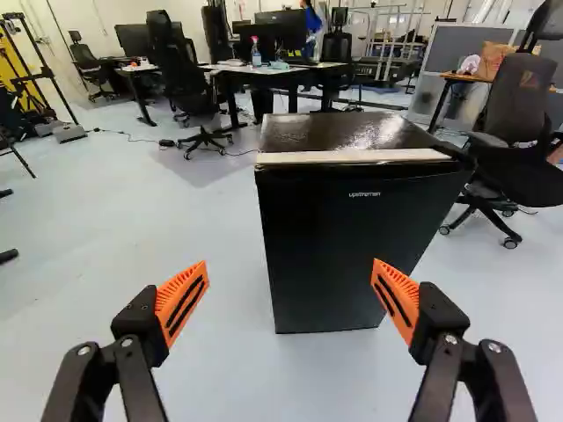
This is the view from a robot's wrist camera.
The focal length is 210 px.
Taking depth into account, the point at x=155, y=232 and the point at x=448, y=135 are 3.5 m apart.
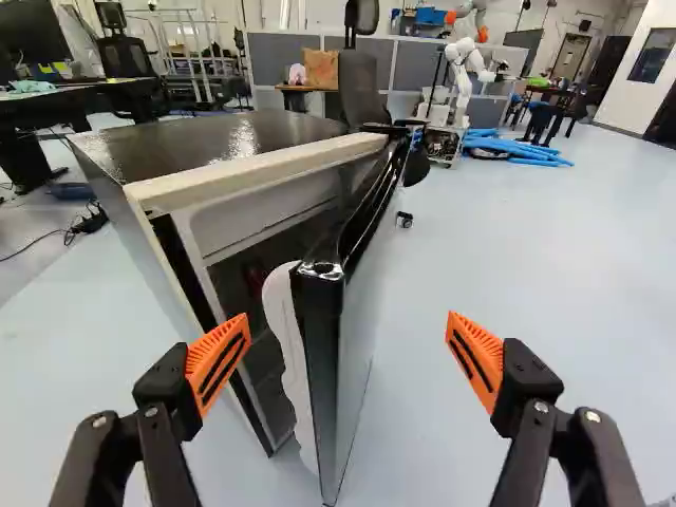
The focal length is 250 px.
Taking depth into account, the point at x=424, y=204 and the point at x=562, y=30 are 8.8 m apart.
